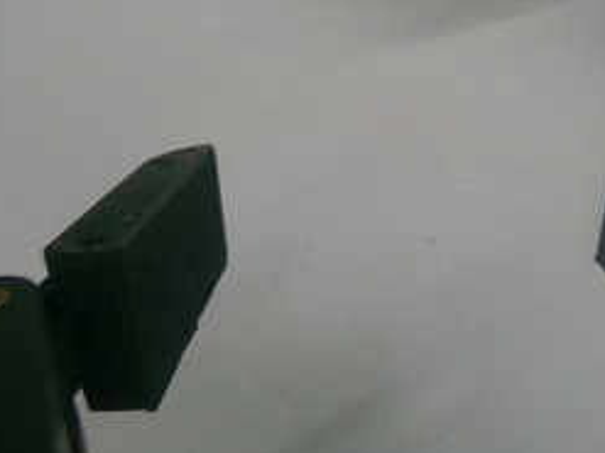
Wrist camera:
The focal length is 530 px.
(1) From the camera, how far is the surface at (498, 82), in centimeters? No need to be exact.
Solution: Around 22 cm
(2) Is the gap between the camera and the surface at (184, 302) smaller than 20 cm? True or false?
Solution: True
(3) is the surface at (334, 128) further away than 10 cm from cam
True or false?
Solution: True
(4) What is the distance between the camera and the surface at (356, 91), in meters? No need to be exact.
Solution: Around 0.22 m
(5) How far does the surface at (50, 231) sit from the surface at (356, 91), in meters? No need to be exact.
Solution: Around 0.12 m
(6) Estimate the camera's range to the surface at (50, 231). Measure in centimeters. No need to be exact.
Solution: Around 17 cm
